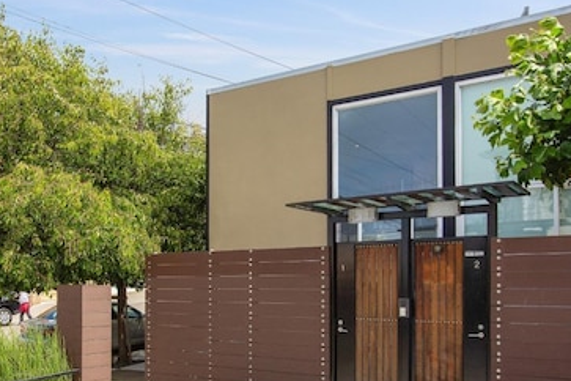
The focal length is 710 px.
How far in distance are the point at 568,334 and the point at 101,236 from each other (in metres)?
6.54

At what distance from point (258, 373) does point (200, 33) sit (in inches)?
514

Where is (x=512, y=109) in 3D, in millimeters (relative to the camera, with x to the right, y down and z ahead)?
(2379, -847, 7720)

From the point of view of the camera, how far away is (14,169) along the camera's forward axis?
1040 cm

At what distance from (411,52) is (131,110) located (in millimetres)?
5794

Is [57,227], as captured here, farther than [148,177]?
No

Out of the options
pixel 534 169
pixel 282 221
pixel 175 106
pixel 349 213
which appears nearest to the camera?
pixel 534 169

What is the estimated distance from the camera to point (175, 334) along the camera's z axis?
10.5 m

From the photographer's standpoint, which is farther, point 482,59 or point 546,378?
point 482,59

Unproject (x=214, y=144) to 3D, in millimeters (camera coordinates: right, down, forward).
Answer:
(-1285, -834, 12759)

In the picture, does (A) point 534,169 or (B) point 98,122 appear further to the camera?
(B) point 98,122

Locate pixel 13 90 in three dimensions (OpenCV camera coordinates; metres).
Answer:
(-4.23, -1.55, 10.79)

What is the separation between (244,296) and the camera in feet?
32.5

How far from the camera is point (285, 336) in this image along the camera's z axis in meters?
9.53

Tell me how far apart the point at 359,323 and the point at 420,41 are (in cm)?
433

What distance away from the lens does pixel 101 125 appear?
12.1 m

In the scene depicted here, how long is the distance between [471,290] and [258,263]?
9.71 ft

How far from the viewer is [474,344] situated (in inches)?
321

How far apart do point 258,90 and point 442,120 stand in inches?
134

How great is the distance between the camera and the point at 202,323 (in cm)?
1029

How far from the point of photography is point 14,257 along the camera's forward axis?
396 inches

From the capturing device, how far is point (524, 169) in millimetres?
7645

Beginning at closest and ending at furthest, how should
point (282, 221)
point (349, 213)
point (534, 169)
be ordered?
point (534, 169)
point (349, 213)
point (282, 221)
